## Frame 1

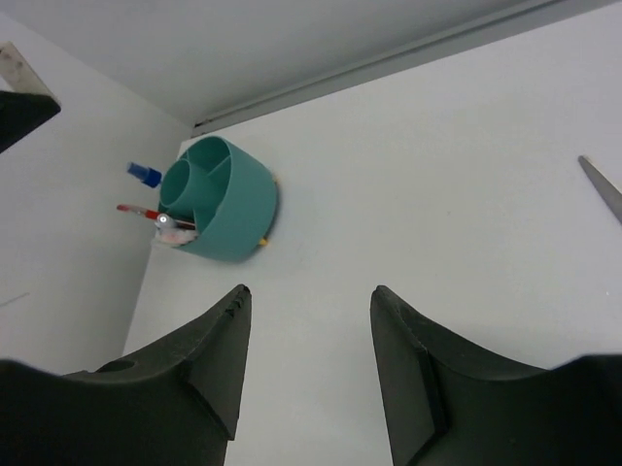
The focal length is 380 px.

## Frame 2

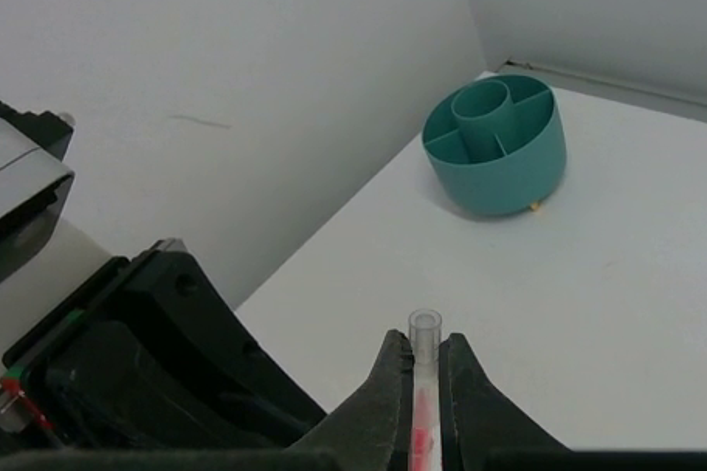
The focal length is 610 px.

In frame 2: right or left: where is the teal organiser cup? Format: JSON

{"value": "right"}

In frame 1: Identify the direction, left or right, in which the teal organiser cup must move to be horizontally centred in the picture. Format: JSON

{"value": "right"}

